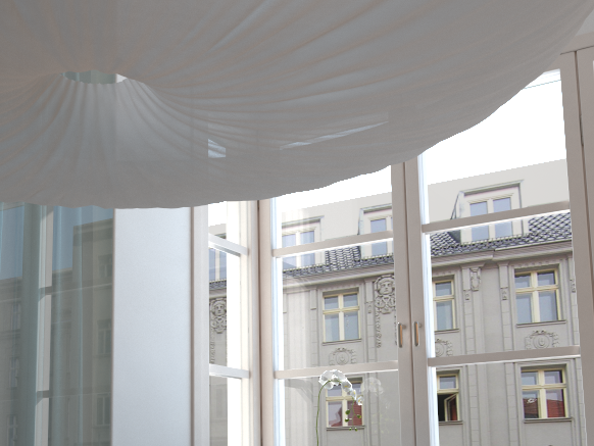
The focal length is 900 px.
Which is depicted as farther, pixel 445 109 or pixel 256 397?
pixel 256 397

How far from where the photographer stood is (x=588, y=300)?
321cm

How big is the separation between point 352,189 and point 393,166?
28.2 meters

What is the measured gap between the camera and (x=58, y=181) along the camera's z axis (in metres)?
1.55

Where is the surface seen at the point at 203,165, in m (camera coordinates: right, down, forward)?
(-0.15, -0.09, 1.51)

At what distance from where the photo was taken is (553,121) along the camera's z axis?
28967 mm

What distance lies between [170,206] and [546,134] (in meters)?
28.6

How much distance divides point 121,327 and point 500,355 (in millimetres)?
1384

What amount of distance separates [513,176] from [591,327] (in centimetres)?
6000

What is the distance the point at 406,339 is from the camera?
11.5 ft

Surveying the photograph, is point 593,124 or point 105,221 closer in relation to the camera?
point 105,221

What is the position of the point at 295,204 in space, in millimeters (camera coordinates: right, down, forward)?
(-61, -637, 32525)

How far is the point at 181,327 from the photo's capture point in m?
3.37

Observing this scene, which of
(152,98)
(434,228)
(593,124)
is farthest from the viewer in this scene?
(434,228)

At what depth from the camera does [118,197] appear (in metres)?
1.66

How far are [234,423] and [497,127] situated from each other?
17.3 m

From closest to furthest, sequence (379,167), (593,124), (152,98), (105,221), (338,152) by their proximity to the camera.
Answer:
(152,98)
(338,152)
(379,167)
(105,221)
(593,124)

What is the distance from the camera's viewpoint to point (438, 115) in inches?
56.0

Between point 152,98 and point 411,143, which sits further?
point 411,143

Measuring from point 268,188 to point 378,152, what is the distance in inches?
9.1

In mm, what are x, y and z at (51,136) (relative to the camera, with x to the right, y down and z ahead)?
(-382, -134, 1417)

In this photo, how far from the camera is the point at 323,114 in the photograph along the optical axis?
1.31 metres

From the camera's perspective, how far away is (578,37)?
136 inches
